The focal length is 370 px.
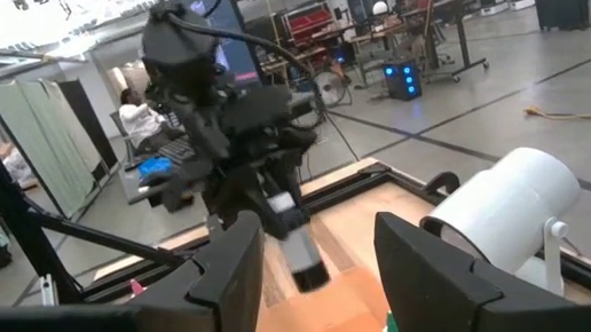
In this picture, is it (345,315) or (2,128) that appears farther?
(2,128)

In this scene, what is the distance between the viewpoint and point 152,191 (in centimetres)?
119.6

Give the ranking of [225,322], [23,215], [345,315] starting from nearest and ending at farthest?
1. [225,322]
2. [345,315]
3. [23,215]

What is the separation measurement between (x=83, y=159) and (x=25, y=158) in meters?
1.045

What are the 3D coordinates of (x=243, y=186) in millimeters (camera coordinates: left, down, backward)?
(49, 19, -348)

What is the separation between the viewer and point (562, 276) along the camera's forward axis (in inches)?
18.58

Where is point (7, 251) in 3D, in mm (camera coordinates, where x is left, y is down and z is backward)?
(2917, 864, -3648)

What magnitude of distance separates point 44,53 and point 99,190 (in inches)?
75.28

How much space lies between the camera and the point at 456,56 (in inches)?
200.09

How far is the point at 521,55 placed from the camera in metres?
4.859

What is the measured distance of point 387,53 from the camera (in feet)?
16.911

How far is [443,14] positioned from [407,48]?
64.2 centimetres

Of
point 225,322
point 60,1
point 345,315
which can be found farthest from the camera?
point 60,1

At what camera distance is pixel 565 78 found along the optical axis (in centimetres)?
378.7

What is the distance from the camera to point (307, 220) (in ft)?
1.225

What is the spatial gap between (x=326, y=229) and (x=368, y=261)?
0.150 metres

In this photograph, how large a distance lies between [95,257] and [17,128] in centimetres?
166.9

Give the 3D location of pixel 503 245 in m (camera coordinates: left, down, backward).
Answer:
(-0.214, 0.082, -0.388)

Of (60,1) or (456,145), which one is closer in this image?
(456,145)

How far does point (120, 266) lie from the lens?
0.858 meters

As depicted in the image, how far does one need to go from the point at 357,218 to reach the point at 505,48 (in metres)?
5.537

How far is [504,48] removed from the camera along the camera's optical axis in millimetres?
5158

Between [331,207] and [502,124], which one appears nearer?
[331,207]
